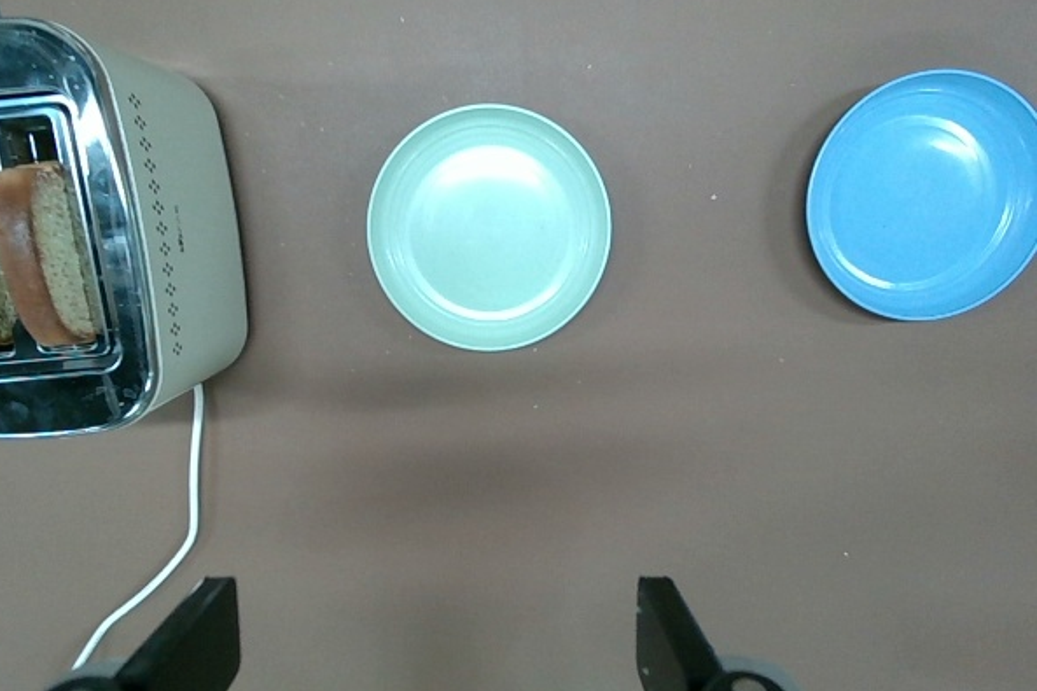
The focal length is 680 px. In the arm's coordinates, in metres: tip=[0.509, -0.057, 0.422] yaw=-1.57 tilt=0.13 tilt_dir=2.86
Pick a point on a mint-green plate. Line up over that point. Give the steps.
Mint-green plate: pixel (487, 205)
Spot straight below the gripper: (488, 301)
Gap right in the image ≈ -0.001 m
Gap up in the image ≈ 0.081 m
Image right, in the arm's axes = (cos(yaw), sin(yaw)) = (cos(-1.57), sin(-1.57)) = (0.001, -1.000)
Image up, in the arm's axes = (-sin(yaw), cos(yaw)) = (1.000, 0.001)
Move = gap right · image right + gap up · image up = -0.001 · (0.001, -1.000) + 0.081 · (1.000, 0.001) = (0.081, 0.001) m
Goal = tip + move = (0.509, -0.057) + (0.081, 0.001) = (0.590, -0.056) m
Distance to move = √(0.081² + 0.001²) = 0.081 m
Lined up before moving (within 0.02 m)? 0.081 ≥ 0.02, so no
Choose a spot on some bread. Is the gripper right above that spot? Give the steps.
Bread: pixel (35, 226)
Spot straight below the gripper: (488, 301)
Gap right in the image ≈ -0.237 m
Gap up in the image ≈ 0.080 m
Image right, in the arm's axes = (cos(yaw), sin(yaw)) = (cos(-1.57), sin(-1.57)) = (0.001, -1.000)
Image up, in the arm's axes = (-sin(yaw), cos(yaw)) = (1.000, 0.001)
Move = gap right · image right + gap up · image up = -0.237 · (0.001, -1.000) + 0.080 · (1.000, 0.001) = (0.080, 0.237) m
Goal = tip + move = (0.509, -0.057) + (0.080, 0.237) = (0.589, 0.180) m
Distance to move = √(0.080² + 0.237²) = 0.250 m
Lined up (within 0.02 m)? 0.250 ≥ 0.02, so no
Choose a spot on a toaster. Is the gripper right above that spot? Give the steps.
Toaster: pixel (16, 91)
Spot straight below the gripper: (488, 301)
Gap right in the image ≈ -0.264 m
Gap up in the image ≈ 0.155 m
Image right, in the arm's axes = (cos(yaw), sin(yaw)) = (cos(-1.57), sin(-1.57)) = (0.001, -1.000)
Image up, in the arm's axes = (-sin(yaw), cos(yaw)) = (1.000, 0.001)
Move = gap right · image right + gap up · image up = -0.264 · (0.001, -1.000) + 0.155 · (1.000, 0.001) = (0.155, 0.264) m
Goal = tip + move = (0.509, -0.057) + (0.155, 0.264) = (0.664, 0.207) m
Distance to move = √(0.155² + 0.264²) = 0.306 m
Lined up (within 0.02 m)? 0.306 ≥ 0.02, so no
